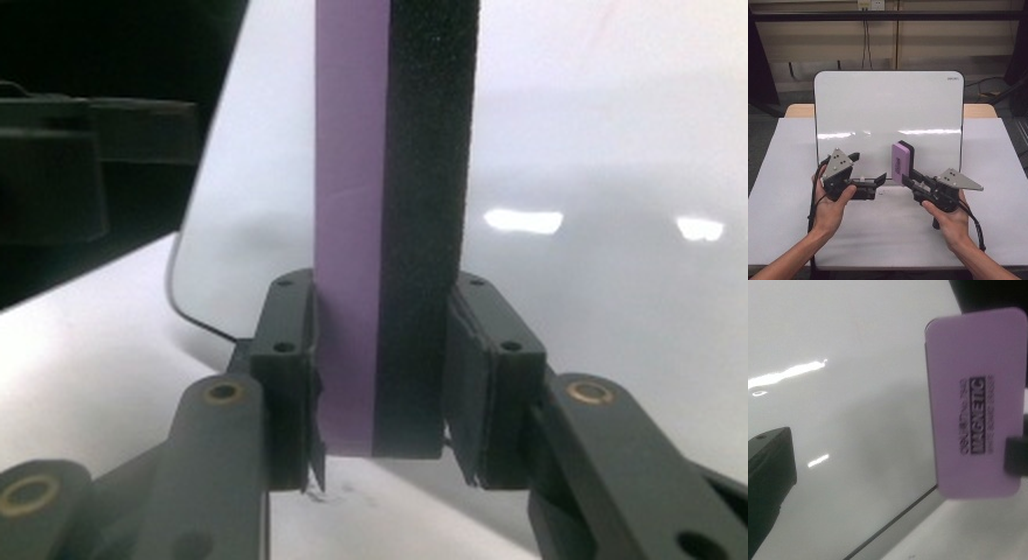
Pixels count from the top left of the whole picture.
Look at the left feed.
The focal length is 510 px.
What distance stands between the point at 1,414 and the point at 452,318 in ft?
1.028

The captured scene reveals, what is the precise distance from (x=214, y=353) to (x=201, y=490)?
0.265 meters

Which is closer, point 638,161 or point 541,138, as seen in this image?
point 638,161

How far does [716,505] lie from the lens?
0.174 ft

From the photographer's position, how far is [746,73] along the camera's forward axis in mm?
150

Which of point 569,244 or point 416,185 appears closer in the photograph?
point 416,185

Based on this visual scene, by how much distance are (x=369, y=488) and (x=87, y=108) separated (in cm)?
17.5

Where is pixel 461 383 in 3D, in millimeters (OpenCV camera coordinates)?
(14, 17, 86)

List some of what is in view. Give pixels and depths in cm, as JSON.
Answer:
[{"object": "eraser", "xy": [389, 234], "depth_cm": 8.9}]

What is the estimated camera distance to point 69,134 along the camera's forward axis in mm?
96

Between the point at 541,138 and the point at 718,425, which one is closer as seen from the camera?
the point at 718,425

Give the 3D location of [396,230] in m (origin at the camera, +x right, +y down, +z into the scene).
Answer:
(0.004, -0.009, 0.089)

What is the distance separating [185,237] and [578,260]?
0.236 meters

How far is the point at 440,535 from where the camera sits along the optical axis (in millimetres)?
177

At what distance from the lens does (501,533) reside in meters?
0.175

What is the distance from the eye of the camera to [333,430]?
9.3 cm

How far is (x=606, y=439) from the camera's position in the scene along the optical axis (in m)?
0.063

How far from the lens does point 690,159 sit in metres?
0.153
